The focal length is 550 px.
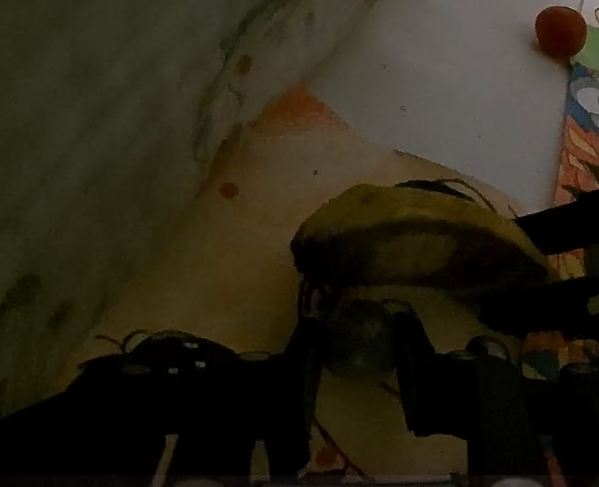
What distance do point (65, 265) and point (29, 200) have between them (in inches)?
0.94

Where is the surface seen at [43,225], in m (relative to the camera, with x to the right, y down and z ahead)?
(-0.044, -0.002, 0.085)

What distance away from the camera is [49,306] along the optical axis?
10.1cm

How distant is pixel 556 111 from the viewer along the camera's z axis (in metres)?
0.26

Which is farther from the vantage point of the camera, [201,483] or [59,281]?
[59,281]

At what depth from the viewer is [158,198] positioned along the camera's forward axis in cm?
13.0

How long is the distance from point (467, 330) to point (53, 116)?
0.15m

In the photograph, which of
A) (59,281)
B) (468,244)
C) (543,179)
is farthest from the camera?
(543,179)

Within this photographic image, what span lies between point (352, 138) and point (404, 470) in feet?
0.44

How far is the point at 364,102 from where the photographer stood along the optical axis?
0.24 m

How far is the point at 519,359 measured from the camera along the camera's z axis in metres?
0.18

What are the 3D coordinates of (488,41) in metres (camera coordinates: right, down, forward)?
(0.107, -0.115, 0.283)

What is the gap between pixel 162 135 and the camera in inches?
4.42

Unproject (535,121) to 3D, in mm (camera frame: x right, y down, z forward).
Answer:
(119, -61, 252)

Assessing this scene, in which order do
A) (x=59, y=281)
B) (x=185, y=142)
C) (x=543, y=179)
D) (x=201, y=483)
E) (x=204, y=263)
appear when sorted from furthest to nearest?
1. (x=543, y=179)
2. (x=204, y=263)
3. (x=185, y=142)
4. (x=59, y=281)
5. (x=201, y=483)

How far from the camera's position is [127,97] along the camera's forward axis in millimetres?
90

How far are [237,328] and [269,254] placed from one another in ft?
0.10

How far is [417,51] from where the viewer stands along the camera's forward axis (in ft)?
0.88

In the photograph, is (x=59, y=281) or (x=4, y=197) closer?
(x=4, y=197)

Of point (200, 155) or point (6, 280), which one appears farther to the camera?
point (200, 155)

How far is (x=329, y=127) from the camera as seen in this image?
0.22m

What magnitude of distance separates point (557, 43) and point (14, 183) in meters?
0.30

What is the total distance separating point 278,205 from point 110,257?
0.291ft
